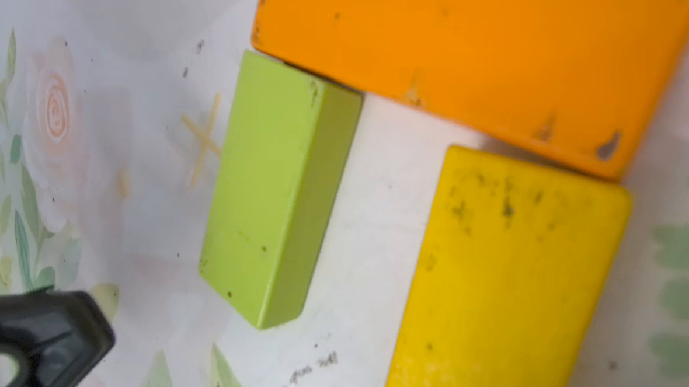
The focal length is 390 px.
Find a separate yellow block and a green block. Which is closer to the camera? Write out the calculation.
Separate yellow block: at (524, 232), depth ≈ 6.3 cm
Green block: at (294, 115), depth ≈ 8.9 cm
Comparison: 6.3 < 8.9
Closer: separate yellow block
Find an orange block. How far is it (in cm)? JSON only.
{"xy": [528, 34], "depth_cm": 6.1}
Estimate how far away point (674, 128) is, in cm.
6.2
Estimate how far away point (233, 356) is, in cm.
13.3
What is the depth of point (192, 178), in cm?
13.8
